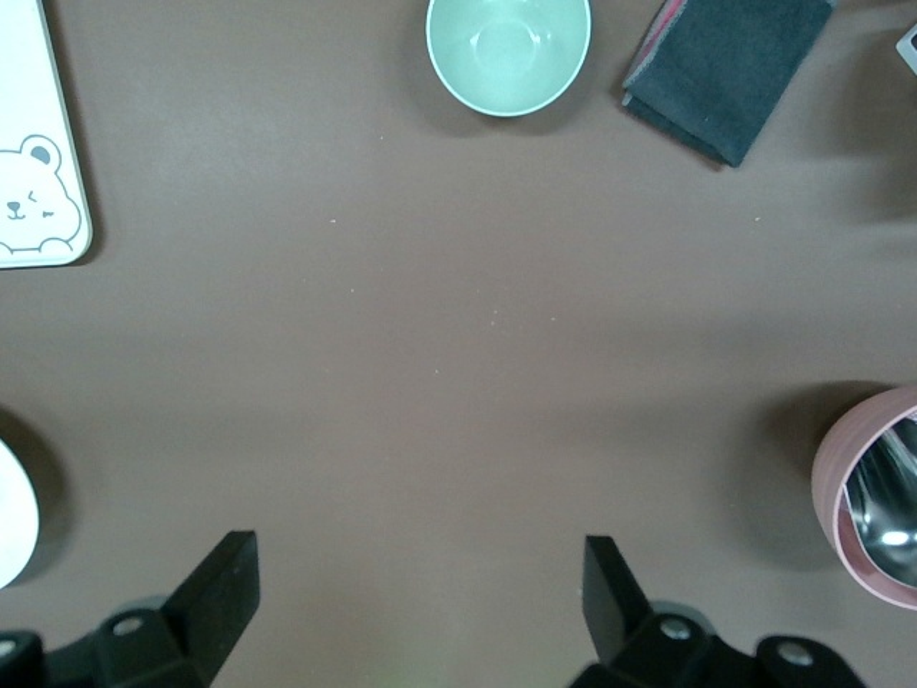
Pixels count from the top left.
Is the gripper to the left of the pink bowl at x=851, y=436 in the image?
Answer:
yes
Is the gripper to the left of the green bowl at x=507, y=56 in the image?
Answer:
yes
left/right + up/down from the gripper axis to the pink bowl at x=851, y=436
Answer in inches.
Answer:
right 13.0 inches, then down 1.8 inches
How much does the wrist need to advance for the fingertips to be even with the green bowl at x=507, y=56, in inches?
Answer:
12.3 inches
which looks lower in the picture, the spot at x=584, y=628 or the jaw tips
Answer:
the spot at x=584, y=628
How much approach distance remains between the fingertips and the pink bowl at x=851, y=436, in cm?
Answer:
27.7 centimeters
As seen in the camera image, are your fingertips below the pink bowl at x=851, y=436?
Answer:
yes
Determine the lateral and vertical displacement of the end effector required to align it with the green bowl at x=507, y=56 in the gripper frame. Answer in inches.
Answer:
right 2.0 inches, then up 10.2 inches
